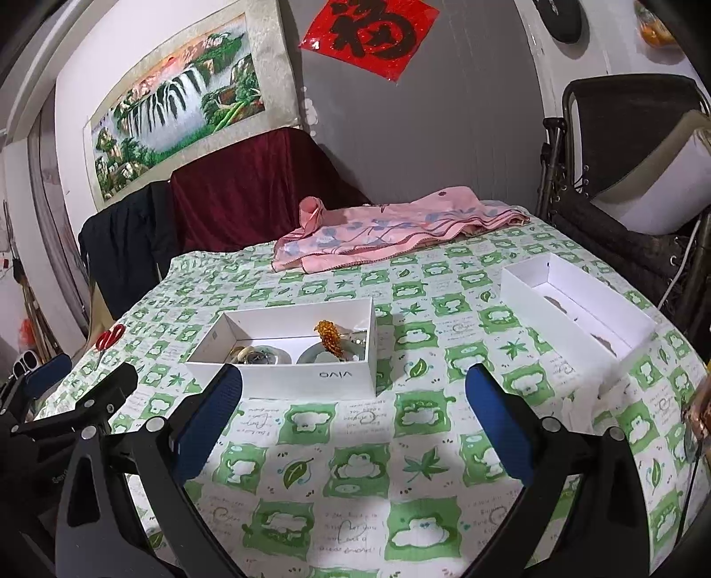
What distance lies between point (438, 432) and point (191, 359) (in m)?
0.242

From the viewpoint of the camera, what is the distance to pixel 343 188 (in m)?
0.783

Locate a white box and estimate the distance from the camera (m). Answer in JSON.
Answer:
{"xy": [289, 379], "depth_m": 0.219}

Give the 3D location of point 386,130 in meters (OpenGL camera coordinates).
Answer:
(0.100, 0.480, -0.712)

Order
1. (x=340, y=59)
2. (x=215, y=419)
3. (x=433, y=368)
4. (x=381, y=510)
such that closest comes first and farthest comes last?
(x=215, y=419) < (x=381, y=510) < (x=433, y=368) < (x=340, y=59)

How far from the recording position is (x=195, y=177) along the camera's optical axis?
0.629m

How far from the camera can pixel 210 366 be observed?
0.226 m

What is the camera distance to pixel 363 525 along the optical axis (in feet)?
0.406

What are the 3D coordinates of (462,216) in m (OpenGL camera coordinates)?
(0.227, 0.155, -0.521)

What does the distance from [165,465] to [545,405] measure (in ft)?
0.779

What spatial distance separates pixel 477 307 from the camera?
297 mm

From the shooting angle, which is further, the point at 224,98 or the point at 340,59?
the point at 224,98

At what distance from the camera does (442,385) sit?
0.705ft

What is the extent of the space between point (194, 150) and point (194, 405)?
0.999 metres

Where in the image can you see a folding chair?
(618, 130)

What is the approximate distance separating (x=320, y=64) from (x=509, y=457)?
0.943 meters

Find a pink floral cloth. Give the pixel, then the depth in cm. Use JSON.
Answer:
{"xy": [391, 231], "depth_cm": 50.9}

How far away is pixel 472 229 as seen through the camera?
486mm

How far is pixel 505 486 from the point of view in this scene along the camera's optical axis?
0.401 ft

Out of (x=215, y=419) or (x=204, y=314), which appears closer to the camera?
(x=215, y=419)

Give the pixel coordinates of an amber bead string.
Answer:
(330, 339)
